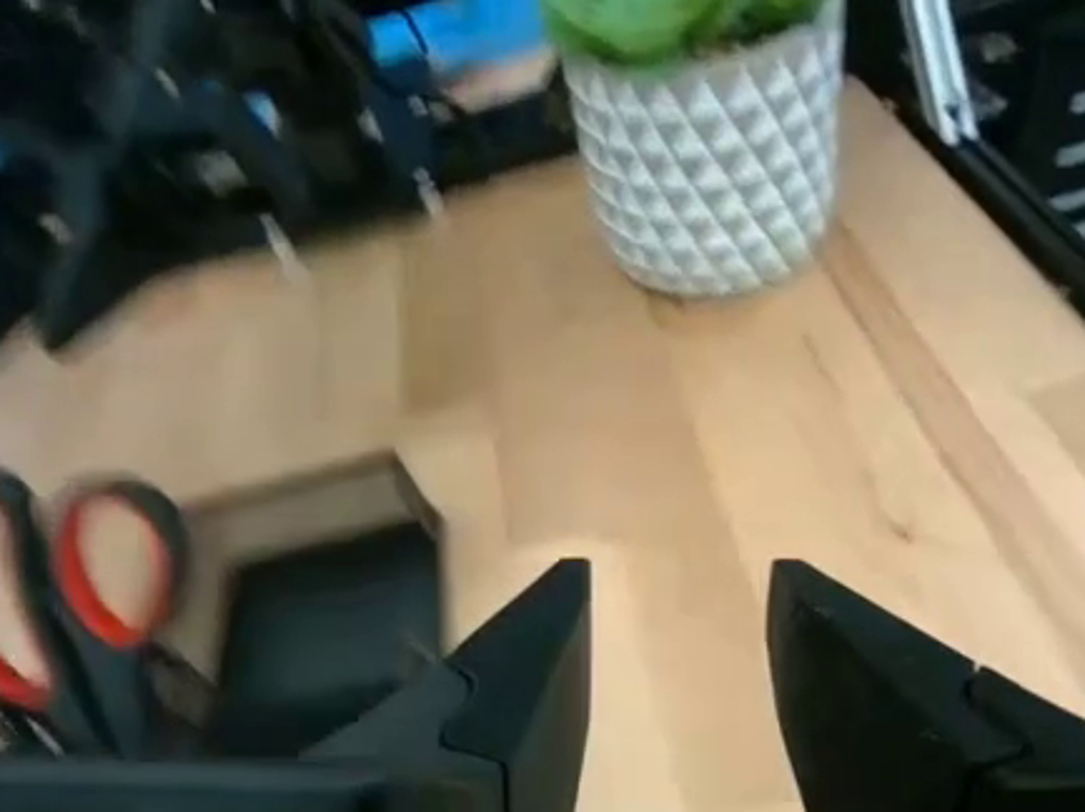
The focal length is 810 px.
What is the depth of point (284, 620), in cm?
35.2
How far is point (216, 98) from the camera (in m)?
0.308
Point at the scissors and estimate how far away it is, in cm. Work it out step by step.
Pixel: (91, 705)
Edge pixels: (41, 731), (61, 499)
Size in pixels = √((61 − 41)² + (731 − 499)²) = 233 px
Actual size ≈ 6.8 cm
Distance = focal length × actual size / size in pixels = 810 × 6.8 / 233 = 23.6 cm
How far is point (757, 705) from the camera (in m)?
0.294
